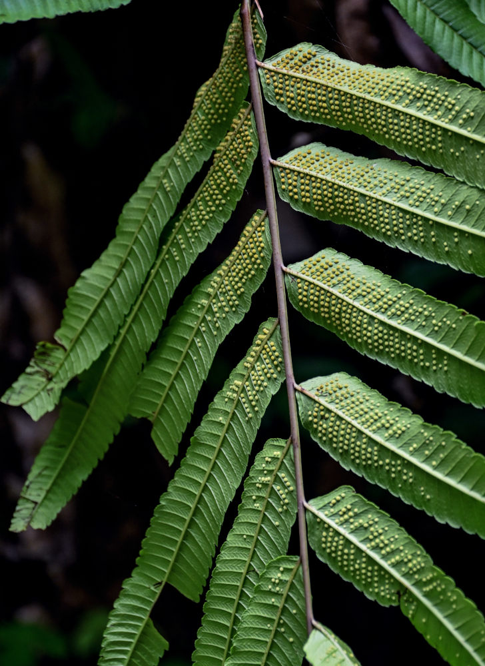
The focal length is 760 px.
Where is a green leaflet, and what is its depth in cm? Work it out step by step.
Location: (134, 335)
Edge pixels: (21, 529), (251, 116)
Size in the image = sqrt((251 - 21)^2 + (529 - 116)^2) = 473 px
Actual size: about 15.0 cm
Depth = focal length * actual size / size in the image = 760 * 15.0 / 473 = 24.1 cm
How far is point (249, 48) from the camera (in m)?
0.236
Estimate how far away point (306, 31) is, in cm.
30.1
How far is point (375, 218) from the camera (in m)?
0.220
